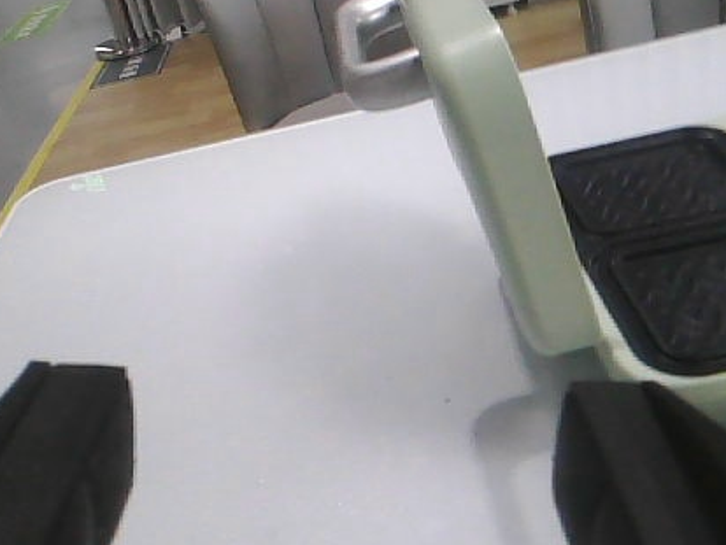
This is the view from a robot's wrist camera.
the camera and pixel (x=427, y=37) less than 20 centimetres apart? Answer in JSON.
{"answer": false}
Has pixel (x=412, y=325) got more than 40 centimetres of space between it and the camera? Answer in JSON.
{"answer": true}
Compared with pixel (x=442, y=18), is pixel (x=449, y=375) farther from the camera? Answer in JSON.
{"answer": true}
